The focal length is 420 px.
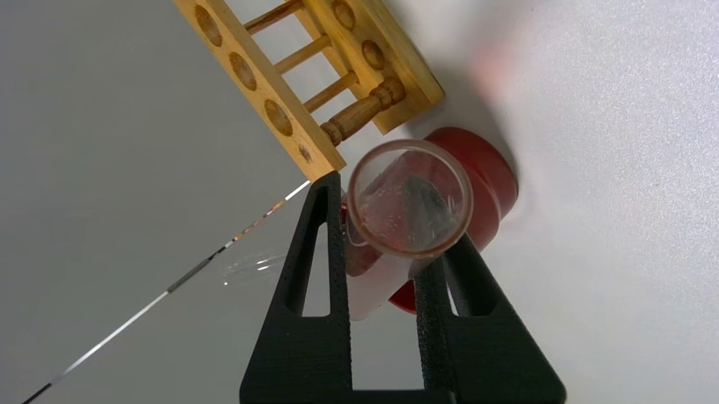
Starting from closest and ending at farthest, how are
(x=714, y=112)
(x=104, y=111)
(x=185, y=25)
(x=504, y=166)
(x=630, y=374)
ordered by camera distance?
(x=714, y=112) < (x=504, y=166) < (x=630, y=374) < (x=104, y=111) < (x=185, y=25)

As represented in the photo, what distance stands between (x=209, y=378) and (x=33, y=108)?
283mm

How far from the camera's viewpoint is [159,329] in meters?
0.368

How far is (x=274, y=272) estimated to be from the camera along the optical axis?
41.4 centimetres

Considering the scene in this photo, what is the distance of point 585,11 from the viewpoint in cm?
16.6

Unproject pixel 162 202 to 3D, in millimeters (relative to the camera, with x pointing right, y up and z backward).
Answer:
(-181, -1, -379)

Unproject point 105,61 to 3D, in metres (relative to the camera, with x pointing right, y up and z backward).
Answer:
(-0.232, 0.129, -0.371)

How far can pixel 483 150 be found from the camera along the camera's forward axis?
0.242 m

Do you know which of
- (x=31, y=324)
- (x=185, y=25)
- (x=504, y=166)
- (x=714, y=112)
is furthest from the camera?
(x=185, y=25)

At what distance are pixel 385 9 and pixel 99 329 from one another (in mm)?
341

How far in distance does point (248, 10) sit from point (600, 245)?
316 mm

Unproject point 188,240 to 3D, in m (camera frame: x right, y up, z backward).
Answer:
(-0.159, -0.036, -0.384)

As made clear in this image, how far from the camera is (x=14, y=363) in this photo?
32.3 centimetres

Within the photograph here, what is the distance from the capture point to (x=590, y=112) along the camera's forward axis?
0.627ft

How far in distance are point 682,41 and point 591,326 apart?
0.199m

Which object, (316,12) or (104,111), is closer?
(316,12)

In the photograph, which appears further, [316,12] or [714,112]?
[316,12]

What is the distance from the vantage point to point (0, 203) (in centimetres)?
32.9

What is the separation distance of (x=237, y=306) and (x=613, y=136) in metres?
0.333

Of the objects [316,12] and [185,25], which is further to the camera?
[185,25]

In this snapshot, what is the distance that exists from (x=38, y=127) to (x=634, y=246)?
1.449ft

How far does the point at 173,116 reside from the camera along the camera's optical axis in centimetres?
39.0

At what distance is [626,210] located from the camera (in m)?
0.210
